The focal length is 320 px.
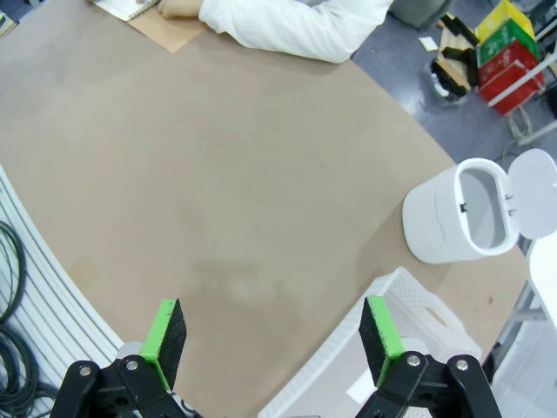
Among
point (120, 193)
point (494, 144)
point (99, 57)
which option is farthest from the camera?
point (494, 144)

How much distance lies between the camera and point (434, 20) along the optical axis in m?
1.67

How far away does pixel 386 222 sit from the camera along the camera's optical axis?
0.47m

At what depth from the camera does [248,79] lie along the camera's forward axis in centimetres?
48.7

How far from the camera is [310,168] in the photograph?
0.47 metres

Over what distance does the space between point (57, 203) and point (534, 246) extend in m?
0.90

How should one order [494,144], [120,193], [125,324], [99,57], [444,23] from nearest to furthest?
[125,324] < [120,193] < [99,57] < [494,144] < [444,23]

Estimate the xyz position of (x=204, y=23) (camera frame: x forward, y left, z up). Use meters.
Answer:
(0.499, 0.138, 0.354)

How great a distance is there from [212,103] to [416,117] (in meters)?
1.49

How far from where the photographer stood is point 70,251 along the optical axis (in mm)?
386

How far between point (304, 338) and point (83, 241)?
34.2 centimetres

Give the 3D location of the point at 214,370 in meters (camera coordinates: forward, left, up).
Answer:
(0.390, 0.089, -0.210)

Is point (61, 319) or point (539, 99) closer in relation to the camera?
point (61, 319)

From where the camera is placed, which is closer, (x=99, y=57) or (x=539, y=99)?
(x=99, y=57)

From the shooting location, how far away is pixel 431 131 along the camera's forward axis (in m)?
1.61

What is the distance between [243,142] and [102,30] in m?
0.38

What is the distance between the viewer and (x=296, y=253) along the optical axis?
442 millimetres

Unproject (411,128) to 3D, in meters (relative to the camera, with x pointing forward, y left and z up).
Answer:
(0.524, -0.237, 0.157)

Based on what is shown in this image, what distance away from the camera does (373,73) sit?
1629 mm

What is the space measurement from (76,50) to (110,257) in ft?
1.31

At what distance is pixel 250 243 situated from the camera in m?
0.43

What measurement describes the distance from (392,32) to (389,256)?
1881 mm

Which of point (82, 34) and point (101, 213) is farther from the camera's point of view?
point (82, 34)
